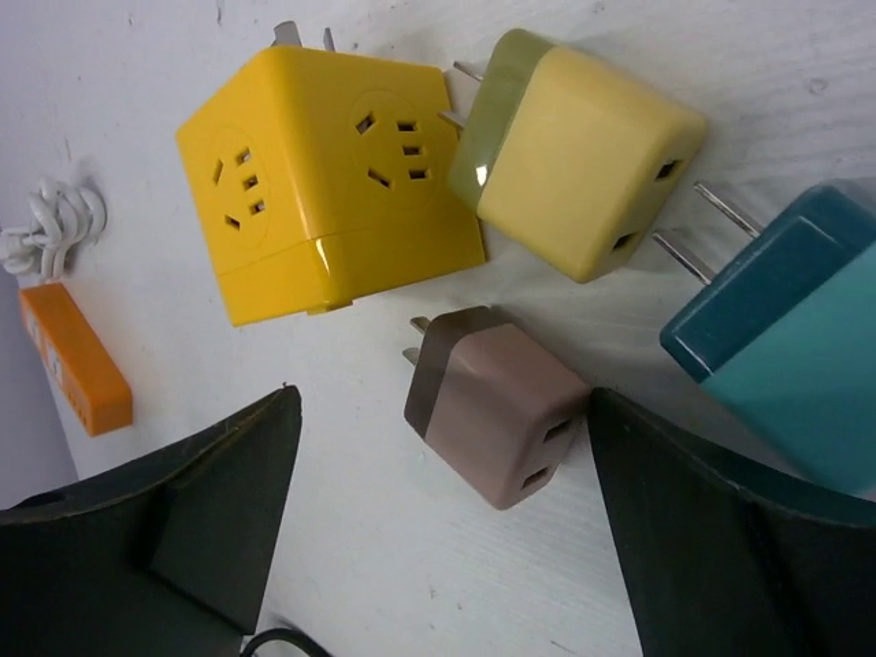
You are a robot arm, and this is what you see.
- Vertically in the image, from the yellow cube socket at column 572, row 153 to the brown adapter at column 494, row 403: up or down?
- Down.
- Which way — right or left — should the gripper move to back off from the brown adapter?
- Left.
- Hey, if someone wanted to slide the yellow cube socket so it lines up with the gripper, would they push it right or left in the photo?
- Left.
